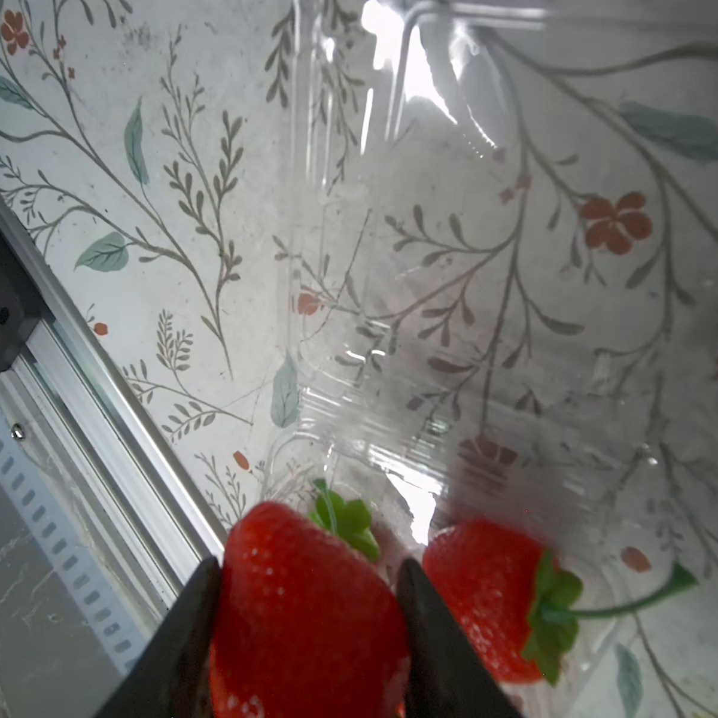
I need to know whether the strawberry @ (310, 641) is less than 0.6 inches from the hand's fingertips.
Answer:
No
